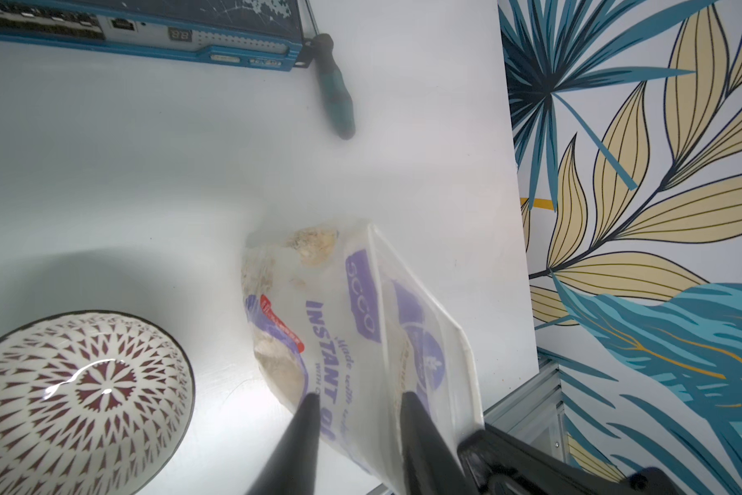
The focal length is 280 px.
If you cut the photo in half but wanted to keep the part of the patterned bowl at (x=80, y=389), which half would you throw away, left or right?
[A] left
[B] right
[B]
Which way should I slide the picture under the crop box to centre the patterned bowl at (x=80, y=389), right or left?
[A] right
[B] left
[A]
